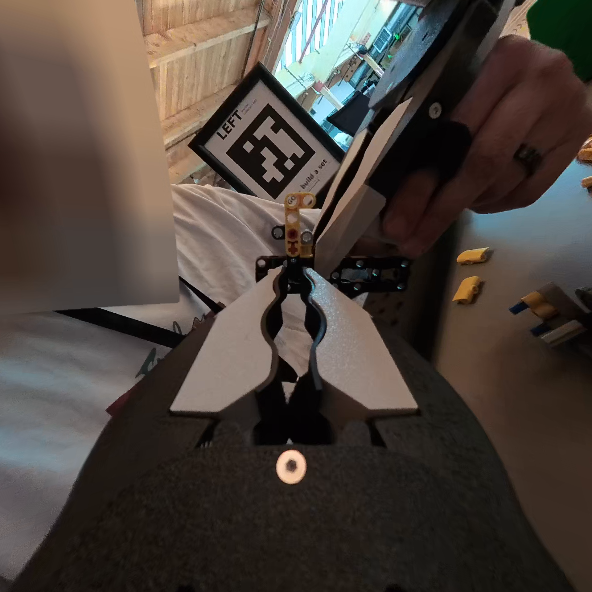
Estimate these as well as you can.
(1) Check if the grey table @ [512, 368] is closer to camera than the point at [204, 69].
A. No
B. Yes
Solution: B
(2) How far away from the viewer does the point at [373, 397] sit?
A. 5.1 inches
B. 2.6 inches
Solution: B
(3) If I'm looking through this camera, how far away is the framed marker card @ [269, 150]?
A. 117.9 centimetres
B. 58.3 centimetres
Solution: B
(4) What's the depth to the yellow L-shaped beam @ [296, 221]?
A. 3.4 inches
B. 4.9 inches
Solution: B
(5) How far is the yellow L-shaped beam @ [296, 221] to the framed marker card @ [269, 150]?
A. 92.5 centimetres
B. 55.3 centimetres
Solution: B
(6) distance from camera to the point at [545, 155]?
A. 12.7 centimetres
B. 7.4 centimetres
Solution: A
